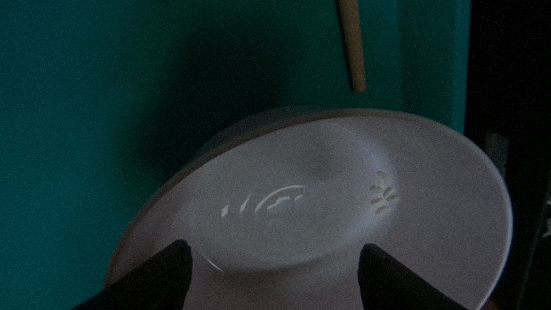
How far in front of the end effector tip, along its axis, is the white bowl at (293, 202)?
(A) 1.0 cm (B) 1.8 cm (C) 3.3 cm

C

